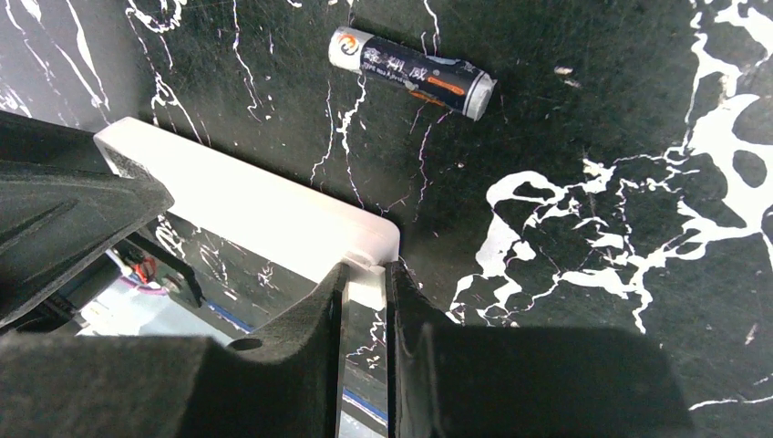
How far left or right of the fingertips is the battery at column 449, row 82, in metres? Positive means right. 0.022
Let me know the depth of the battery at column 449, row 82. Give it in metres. 0.091
